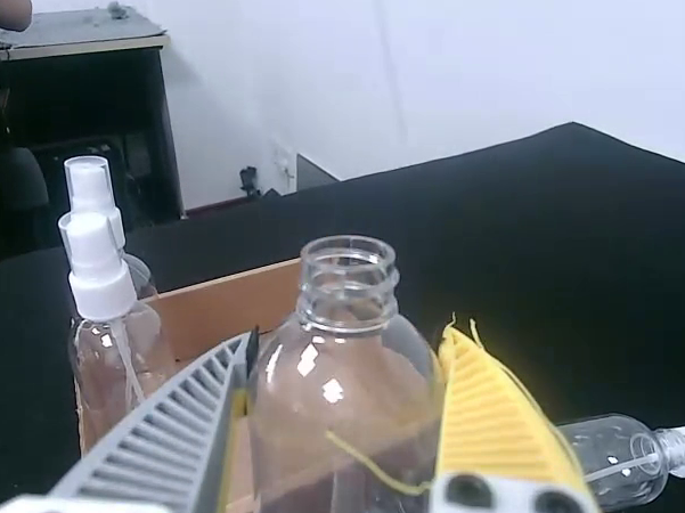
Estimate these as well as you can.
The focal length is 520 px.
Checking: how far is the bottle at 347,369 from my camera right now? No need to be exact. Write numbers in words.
eleven centimetres
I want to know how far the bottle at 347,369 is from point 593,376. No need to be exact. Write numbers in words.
twenty-nine centimetres
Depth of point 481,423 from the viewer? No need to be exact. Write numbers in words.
ten centimetres
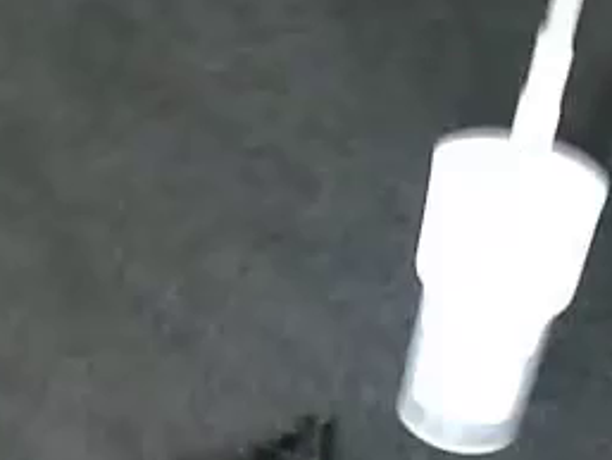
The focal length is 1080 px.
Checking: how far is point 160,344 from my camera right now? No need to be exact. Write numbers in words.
seventeen centimetres
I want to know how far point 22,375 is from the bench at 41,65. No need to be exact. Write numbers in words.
five centimetres
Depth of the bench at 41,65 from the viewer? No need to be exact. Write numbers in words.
sixteen centimetres
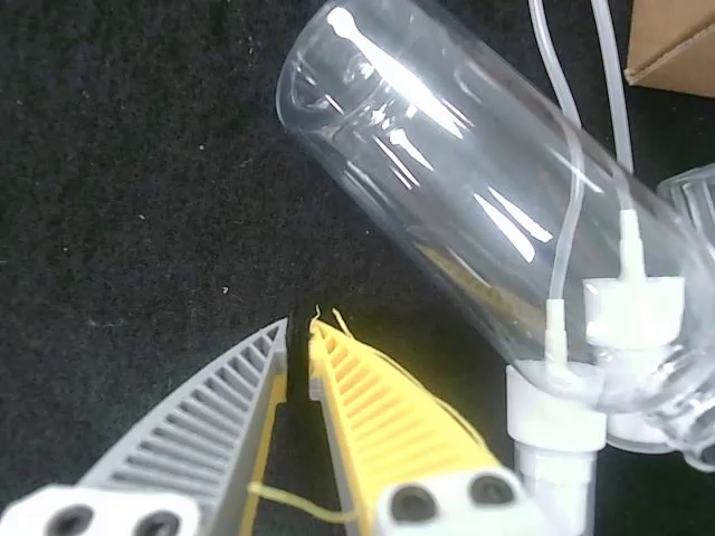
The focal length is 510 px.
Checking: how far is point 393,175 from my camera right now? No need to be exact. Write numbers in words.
fourteen centimetres
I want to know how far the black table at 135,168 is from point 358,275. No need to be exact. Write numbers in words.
seven centimetres
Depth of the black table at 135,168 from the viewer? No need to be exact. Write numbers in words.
fifteen centimetres
